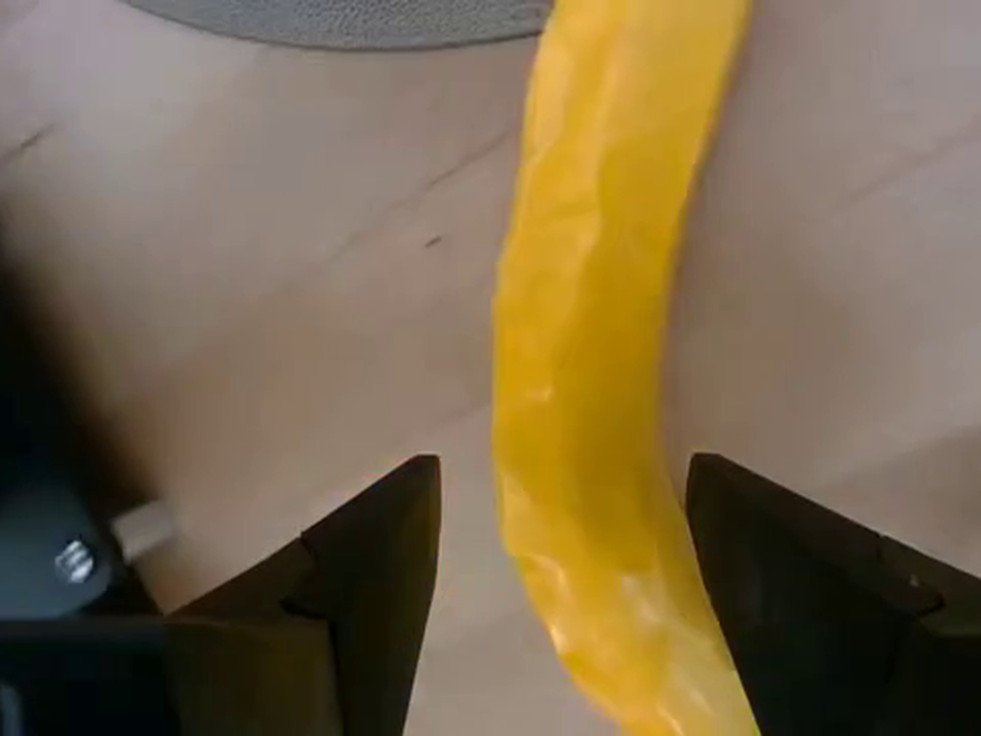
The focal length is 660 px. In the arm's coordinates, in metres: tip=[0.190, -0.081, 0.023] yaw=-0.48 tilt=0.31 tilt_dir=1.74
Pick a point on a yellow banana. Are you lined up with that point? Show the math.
Yellow banana: at (603, 369)
Where the gripper would land: (570, 458)
Error right in the picture ≈ 0.006 m
Error up in the picture ≈ 0.018 m
Picture right, in the arm's axes = (cos(yaw), sin(yaw)) = (cos(-0.48), sin(-0.48)) = (0.887, -0.462)
Picture up, in the arm's axes = (-sin(yaw), cos(yaw)) = (0.462, 0.887)
Move = error right · picture right + error up · picture up = 0.006 · (0.887, -0.462) + 0.018 · (0.462, 0.887) = (0.014, 0.013) m
Goal = tip + move = (0.190, -0.081) + (0.014, 0.013) = (0.204, -0.068) m
Length of the move = √(0.014² + 0.013²) = 0.019 m
Lined up (within 0.02 m)? 0.019 < 0.02, so yes
